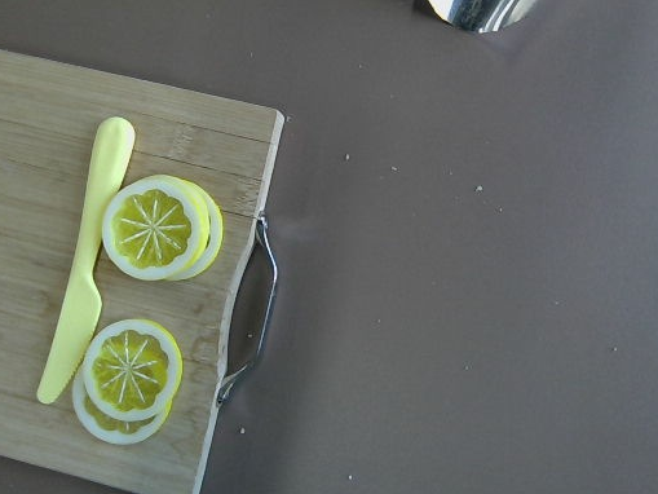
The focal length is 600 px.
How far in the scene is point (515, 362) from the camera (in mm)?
352

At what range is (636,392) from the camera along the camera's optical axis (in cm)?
34.4

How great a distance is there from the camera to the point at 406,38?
35.6 centimetres

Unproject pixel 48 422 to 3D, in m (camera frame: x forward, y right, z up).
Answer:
(0.370, -0.167, -0.104)

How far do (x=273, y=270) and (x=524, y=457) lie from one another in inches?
7.30

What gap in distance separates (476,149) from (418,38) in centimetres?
7.6

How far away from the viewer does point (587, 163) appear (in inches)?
13.55

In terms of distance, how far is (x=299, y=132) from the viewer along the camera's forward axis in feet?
1.196

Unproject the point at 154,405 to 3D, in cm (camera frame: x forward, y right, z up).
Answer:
(35.3, -10.0, -9.1)

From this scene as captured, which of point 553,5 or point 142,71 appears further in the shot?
point 142,71

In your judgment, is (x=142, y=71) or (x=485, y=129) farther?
(x=142, y=71)

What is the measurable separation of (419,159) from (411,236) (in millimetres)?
46

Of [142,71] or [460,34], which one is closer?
[460,34]

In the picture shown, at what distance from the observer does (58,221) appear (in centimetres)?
36.6

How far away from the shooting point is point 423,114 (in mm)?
355

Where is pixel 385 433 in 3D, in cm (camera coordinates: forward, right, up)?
(36.2, 3.4, -11.2)

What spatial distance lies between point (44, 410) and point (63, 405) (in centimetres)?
1.3

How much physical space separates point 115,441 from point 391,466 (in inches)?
6.40

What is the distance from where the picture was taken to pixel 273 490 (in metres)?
0.371

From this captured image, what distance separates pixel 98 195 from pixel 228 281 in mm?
89

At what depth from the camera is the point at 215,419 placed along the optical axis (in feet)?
1.200
